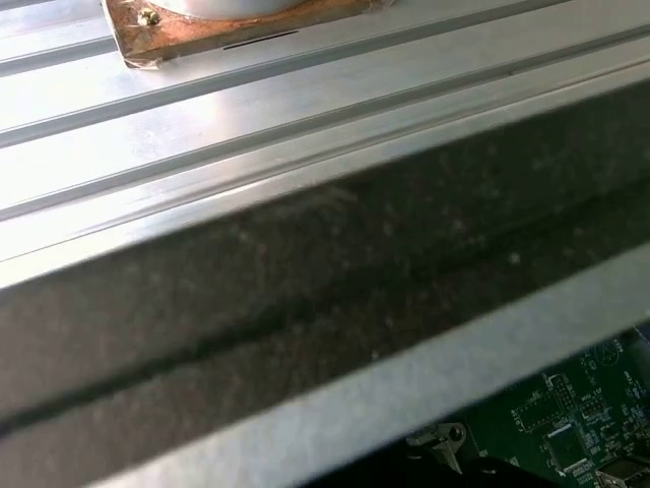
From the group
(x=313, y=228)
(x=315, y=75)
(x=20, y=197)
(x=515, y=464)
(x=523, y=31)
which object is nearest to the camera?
(x=313, y=228)

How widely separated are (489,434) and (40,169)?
0.808ft

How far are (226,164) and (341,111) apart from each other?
7.1cm

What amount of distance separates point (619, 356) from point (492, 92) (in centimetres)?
16.0

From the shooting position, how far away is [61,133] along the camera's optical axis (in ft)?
0.671

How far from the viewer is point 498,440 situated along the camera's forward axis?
0.571 ft

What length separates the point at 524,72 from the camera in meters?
0.249

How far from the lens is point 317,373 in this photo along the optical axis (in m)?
0.027

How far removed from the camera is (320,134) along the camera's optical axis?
0.223 m

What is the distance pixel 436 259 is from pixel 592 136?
0.057 ft

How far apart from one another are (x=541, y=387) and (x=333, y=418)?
0.624 ft

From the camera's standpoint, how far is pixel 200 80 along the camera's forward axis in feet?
0.722

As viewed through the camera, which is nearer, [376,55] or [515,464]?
[515,464]

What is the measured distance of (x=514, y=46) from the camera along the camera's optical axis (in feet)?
0.828

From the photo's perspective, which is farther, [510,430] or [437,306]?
[510,430]

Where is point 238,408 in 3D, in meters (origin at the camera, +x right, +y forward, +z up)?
(-0.006, 0.026, -0.010)

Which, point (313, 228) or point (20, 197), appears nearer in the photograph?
point (313, 228)

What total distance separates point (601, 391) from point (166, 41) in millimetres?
278

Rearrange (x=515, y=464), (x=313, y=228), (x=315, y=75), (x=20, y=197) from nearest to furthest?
1. (x=313, y=228)
2. (x=515, y=464)
3. (x=20, y=197)
4. (x=315, y=75)

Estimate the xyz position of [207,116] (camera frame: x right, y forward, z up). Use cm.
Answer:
(-6.3, 21.7, 7.1)

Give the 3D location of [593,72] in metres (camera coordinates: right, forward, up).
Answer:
(0.172, 0.257, 0.113)

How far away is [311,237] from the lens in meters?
0.028

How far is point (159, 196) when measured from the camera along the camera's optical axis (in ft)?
0.673
